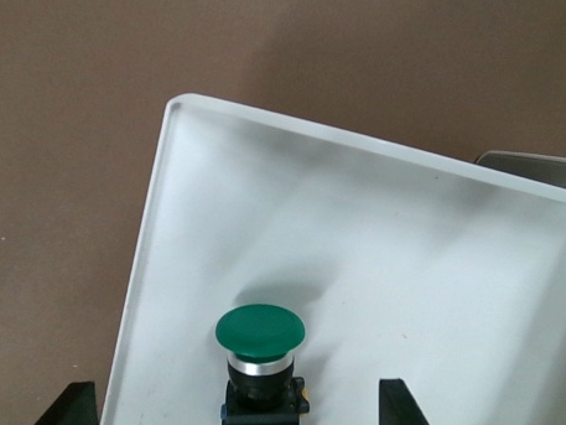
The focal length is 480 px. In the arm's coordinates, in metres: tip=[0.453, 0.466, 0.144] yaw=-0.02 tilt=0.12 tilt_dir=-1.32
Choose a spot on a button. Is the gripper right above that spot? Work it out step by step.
Button: at (263, 390)
Going straight down, the gripper lands at: (239, 334)
Offset right in the picture ~ 0.010 m
Offset up in the picture ~ -0.026 m
Picture right, in the arm's axes = (cos(yaw), sin(yaw)) = (cos(-0.02), sin(-0.02)) = (1.000, -0.020)
Picture up, in the arm's axes = (-sin(yaw), cos(yaw)) = (0.020, 1.000)
Move = offset right * picture right + offset up * picture up = 0.010 * (1.000, -0.020) + (-0.026) * (0.020, 1.000) = (0.009, -0.026) m
Goal = tip + move = (0.453, 0.466) + (0.009, -0.026) = (0.462, 0.440) m
Length of the move = sqrt(0.009**2 + (-0.026)**2) = 0.028 m
Lined up (within 0.02 m)? 0.028 >= 0.02, so no
